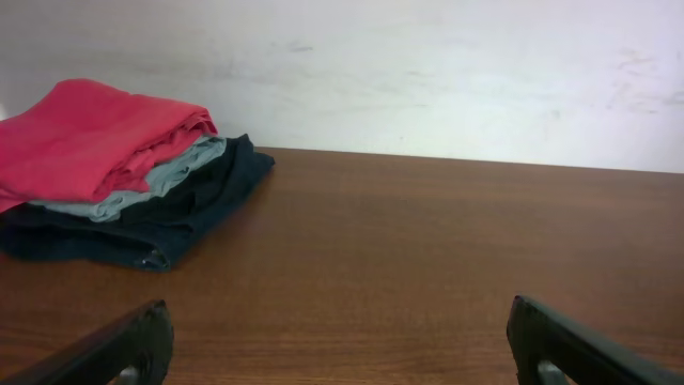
Question: Could you estimate how far the pale grey garment seen at column 169, row 172 is from the fingertips of the gripper (cm)? A rough figure will do.
Answer: 37

Question: Tell the distance of the fingers tips to the wrinkled cloth seen at column 145, row 242. Give it in cm. A rough figure will do.
Answer: 31

